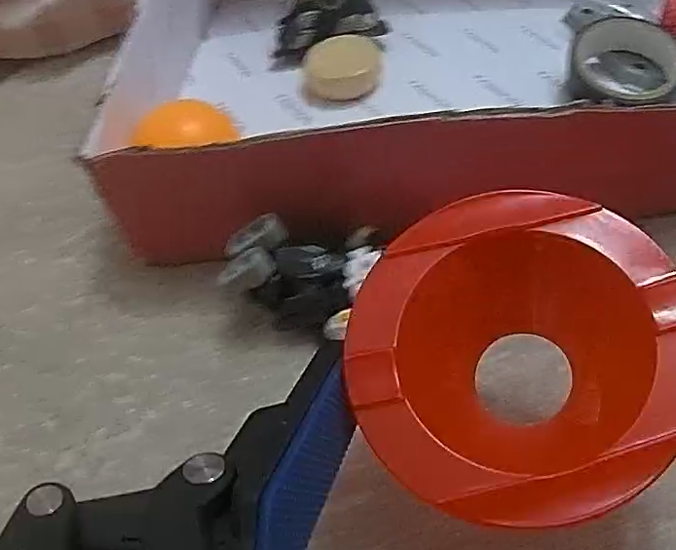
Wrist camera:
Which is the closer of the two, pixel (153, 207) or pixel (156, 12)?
pixel (153, 207)
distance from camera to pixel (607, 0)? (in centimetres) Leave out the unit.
24.9
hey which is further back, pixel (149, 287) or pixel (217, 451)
pixel (149, 287)
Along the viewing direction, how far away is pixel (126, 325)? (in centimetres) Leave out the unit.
18.4
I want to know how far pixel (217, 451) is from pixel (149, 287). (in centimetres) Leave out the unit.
6.1
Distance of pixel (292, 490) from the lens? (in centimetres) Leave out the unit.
8.9
